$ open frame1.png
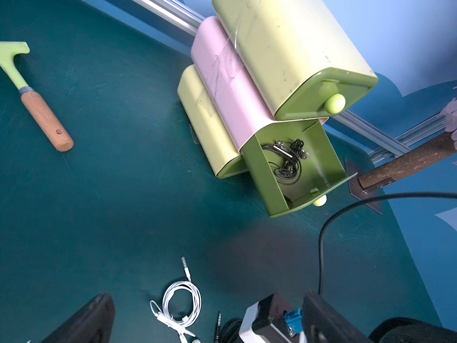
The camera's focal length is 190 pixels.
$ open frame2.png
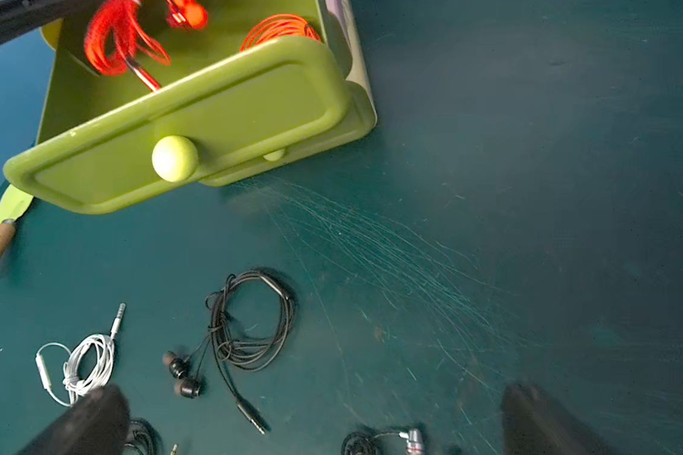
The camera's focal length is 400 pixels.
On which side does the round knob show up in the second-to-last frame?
right
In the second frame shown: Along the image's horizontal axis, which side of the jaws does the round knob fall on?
left
